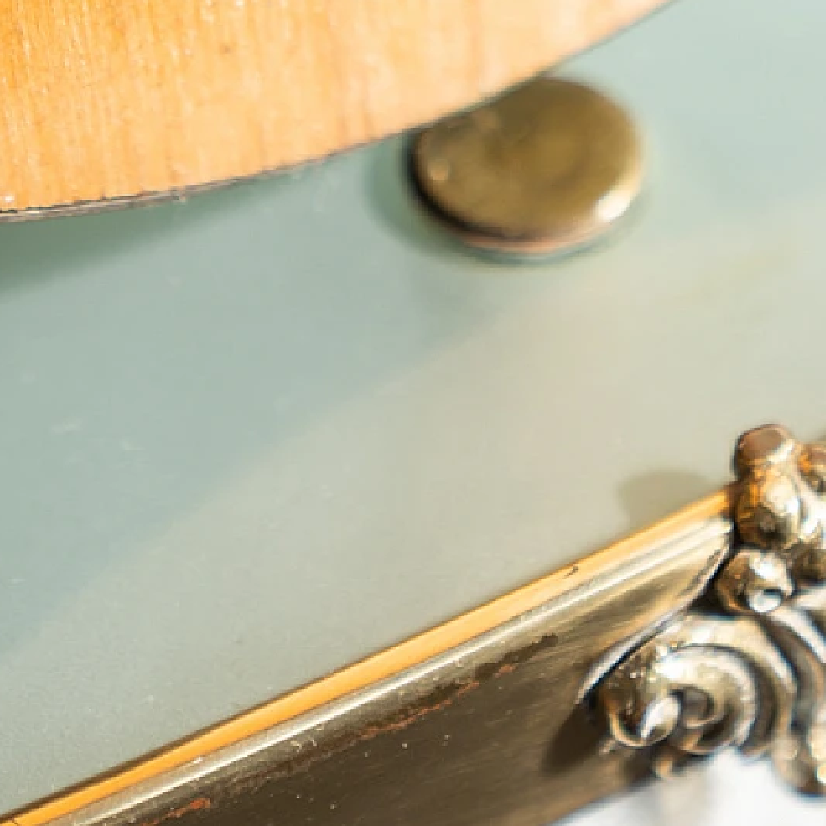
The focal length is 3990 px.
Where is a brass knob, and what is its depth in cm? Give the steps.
Pixel: (529, 168)
Endpoints: (410, 182), (641, 156)
Span in pixels = √((641 - 410)² + (182 - 156)²) = 232 px
Actual span ≈ 2.3 cm
Distance from the camera = focal length × actual span / span in pixels = 3990 × 2.3 / 232 = 39.6 cm
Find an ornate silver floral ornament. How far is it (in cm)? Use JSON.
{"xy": [802, 612], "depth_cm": 36.9}
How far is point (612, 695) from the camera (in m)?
0.365
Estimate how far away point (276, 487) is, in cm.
37.7
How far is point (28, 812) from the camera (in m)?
0.344
